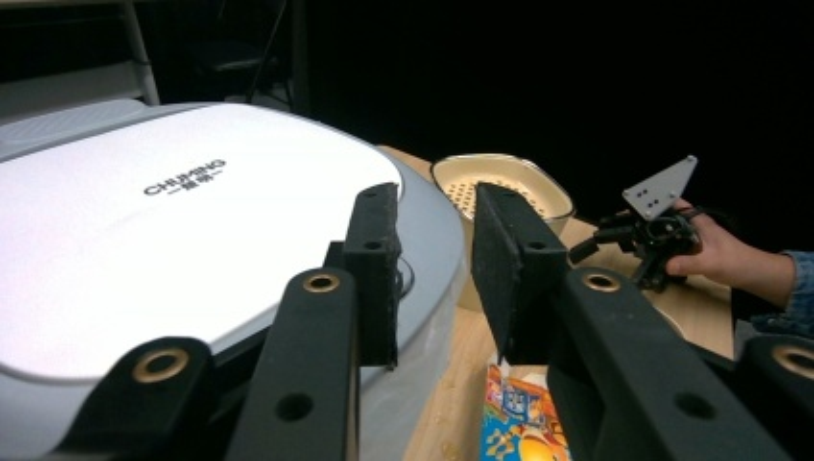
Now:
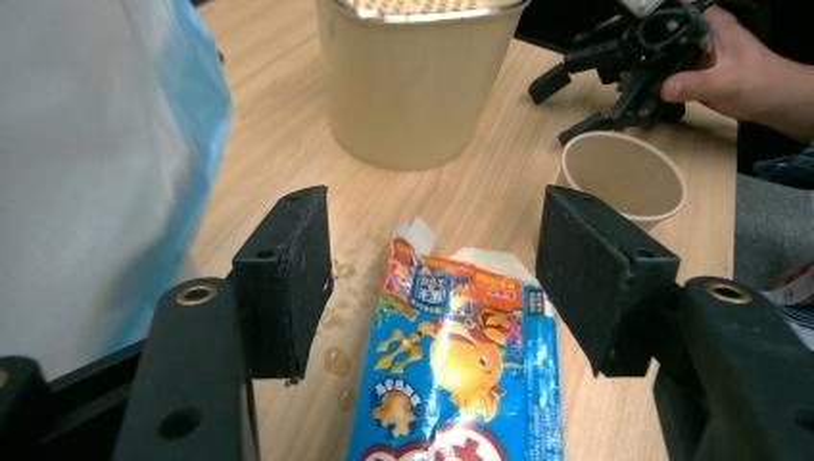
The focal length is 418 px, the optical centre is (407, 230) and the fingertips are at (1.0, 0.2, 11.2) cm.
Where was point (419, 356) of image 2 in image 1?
[512, 449]
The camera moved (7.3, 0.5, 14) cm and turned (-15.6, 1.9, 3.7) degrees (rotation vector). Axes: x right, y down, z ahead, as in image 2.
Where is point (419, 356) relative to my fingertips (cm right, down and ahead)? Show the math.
In image 1: (512, 449)
Lens distortion: small
With the camera's turn undone = (512, 449) rotated by (15.6, -1.9, -3.7) degrees = (497, 312)
Parallax in x = 497 - 419 = 78 px
Pixels from centre = 497 - 407 = 90 px
Depth = (focal length · move right - pixels from centre · move ahead) / parallax = (418 · 7.3 - 90 · 14) / 78 = (3051.4 - 1260) / 78 = 1791.4 / 78 = 23.0 cm
Right of the camera = (x - centre x) · depth / focal length = (419 - 407) · 23.0 / 418 = 0.7 cm
Down from the camera = (y - centre y) · depth / focal length = (356 - 230) · 23.0 / 418 = 6.9 cm
From the fingertips = (right, down, depth) - fingertips = (0.7, 6.9, 23.0) - (1.0, 0.2, 11.2) = (-0.3, 6.7, 11.8) cm
Between the fingers? no
